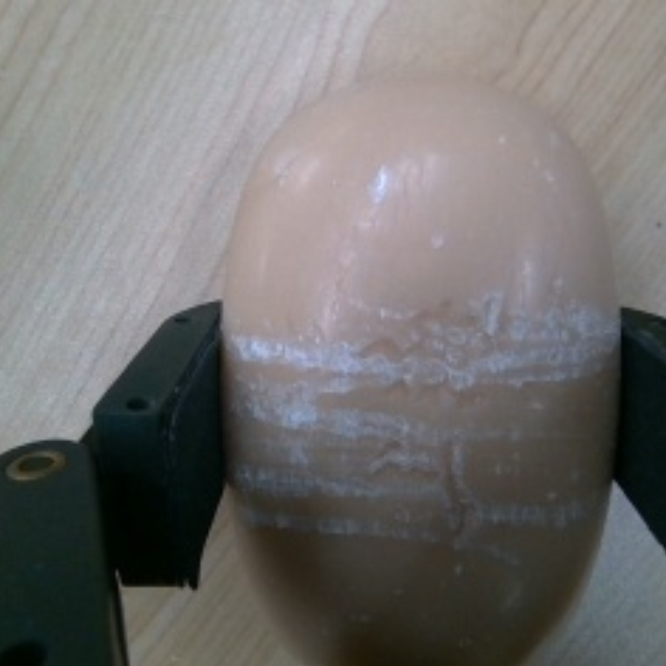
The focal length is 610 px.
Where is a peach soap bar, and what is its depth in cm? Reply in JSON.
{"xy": [421, 306], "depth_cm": 6.9}
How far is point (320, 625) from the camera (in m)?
0.08
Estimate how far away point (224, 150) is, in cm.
10.3
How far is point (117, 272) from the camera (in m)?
0.11
